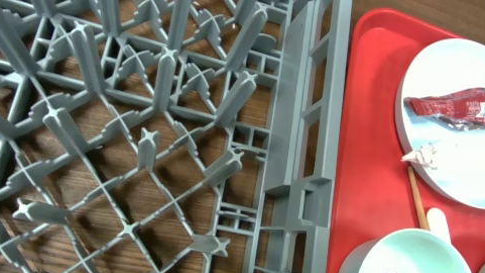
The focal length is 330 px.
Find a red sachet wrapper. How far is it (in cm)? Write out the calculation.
Pixel: (467, 108)
Edges: (454, 93), (454, 128)
Span in the image = 128 − 93 = 35 px
True span ≈ 3.7 cm
Depth = focal length × true span ÷ span in the image = 330 × 3.7 ÷ 35 = 34.9 cm
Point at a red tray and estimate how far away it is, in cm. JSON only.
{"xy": [373, 212], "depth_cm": 31.4}
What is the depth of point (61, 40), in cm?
24.1
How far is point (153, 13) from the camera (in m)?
0.269
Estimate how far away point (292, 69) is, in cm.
26.9
